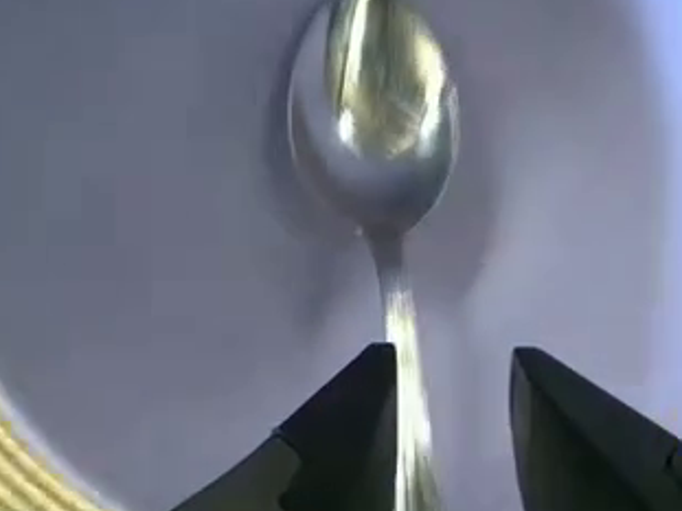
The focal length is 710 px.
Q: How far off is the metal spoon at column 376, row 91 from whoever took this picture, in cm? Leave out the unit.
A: 18.2
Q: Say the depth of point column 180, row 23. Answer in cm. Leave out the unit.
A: 18.2
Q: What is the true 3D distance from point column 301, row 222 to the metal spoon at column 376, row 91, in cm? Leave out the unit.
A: 4.1
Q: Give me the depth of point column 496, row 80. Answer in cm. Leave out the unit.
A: 19.9
